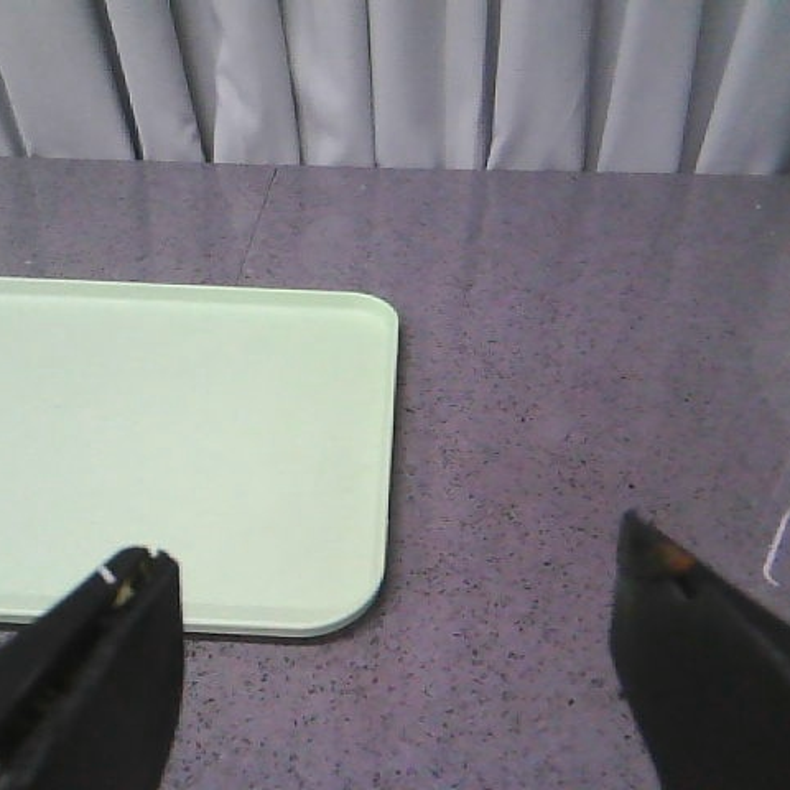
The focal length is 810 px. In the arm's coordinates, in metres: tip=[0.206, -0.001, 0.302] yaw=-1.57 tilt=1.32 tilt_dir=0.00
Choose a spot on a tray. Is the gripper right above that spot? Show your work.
Tray: pixel (53, 423)
Going straight down, the gripper lands: below the image
Offset right in the image ≈ -0.182 m
Offset up in the image ≈ 0.268 m
Image right, in the arm's axes = (cos(yaw), sin(yaw)) = (cos(-1.57), sin(-1.57)) = (0.001, -1.000)
Image up, in the arm's axes = (-sin(yaw), cos(yaw)) = (1.000, 0.001)
Move = offset right × image right + offset up × image up = -0.182 × (0.001, -1.000) + 0.268 × (1.000, 0.001) = (0.268, 0.182) m
Goal = tip + move = (0.206, -0.001) + (0.268, 0.182) = (0.474, 0.181) m
Length of the move = √(0.268² + 0.182²) = 0.324 m
Lined up (within 0.02 m)? 0.324 ≥ 0.02, so no
